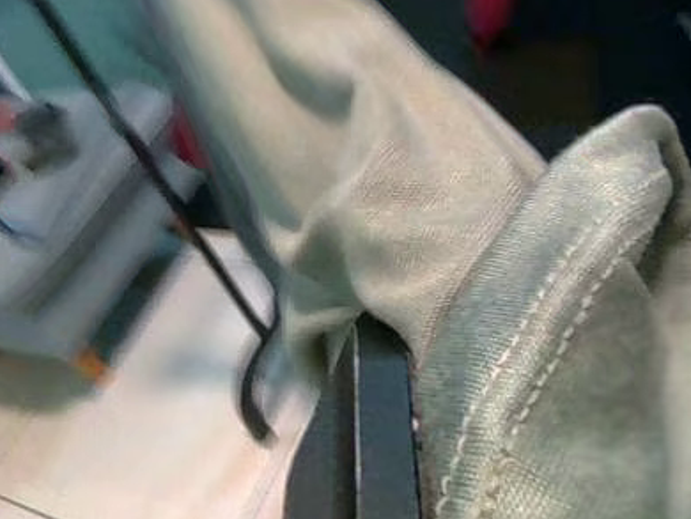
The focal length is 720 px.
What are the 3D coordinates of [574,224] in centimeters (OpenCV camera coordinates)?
(2.4, -0.4, 7.5)

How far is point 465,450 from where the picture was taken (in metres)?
0.07

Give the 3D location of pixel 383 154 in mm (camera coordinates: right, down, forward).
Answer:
(6, -17, 112)

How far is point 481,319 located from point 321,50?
81 mm

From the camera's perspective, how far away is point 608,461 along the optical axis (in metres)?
0.07

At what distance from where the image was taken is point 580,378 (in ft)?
0.23

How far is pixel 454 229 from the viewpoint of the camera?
0.320ft

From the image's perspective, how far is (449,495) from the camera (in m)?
0.07

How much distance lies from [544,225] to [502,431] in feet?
0.08

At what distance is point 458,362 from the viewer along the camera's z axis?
0.07m

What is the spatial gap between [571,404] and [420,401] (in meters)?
0.01

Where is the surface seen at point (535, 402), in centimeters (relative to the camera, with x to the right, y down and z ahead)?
(1.8, 1.3, 6.8)

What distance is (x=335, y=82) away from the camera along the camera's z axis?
5.25 inches

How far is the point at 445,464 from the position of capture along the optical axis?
66 millimetres

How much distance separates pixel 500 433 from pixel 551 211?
26 millimetres

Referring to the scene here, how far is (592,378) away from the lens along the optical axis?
7.0 cm

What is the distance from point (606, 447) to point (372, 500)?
0.076ft
